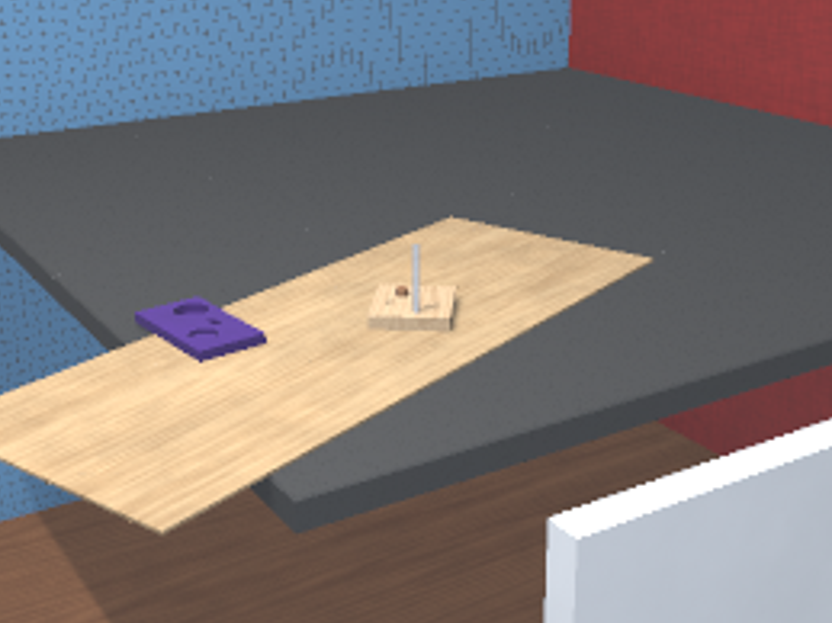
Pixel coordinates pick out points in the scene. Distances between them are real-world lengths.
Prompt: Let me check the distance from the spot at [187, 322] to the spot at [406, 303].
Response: 0.190 metres.

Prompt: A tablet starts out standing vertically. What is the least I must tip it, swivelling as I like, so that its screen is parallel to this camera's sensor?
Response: 21 degrees.

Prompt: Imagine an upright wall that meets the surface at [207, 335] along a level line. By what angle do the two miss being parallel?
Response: 88 degrees.

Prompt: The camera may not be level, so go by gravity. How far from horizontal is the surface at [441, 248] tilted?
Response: 0 degrees.

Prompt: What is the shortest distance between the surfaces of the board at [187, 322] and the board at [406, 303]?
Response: 0.090 metres.

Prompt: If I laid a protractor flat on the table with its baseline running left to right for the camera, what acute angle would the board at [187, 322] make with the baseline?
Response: 52 degrees.

